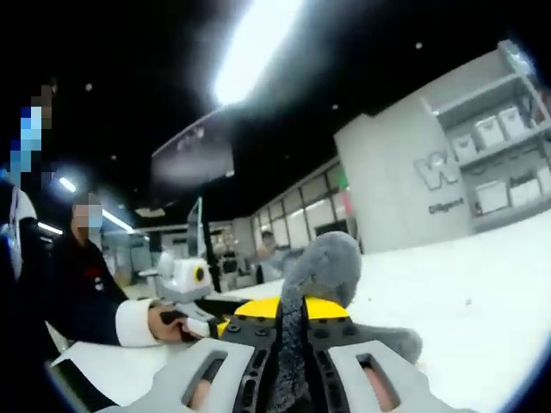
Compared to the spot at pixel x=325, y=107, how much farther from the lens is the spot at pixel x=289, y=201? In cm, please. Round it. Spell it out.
Two hundred ninety-two centimetres.
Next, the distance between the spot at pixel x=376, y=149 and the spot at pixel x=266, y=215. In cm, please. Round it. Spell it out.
Four hundred sixteen centimetres.
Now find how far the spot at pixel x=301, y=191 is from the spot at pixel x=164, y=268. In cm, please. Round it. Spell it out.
Four hundred seventy-seven centimetres.
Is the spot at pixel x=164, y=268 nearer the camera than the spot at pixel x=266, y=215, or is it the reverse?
The spot at pixel x=164, y=268.
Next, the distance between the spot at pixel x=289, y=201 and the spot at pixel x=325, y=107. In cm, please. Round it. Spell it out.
Three hundred twenty-two centimetres.
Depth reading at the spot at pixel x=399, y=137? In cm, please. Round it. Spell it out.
Two hundred fourteen centimetres.
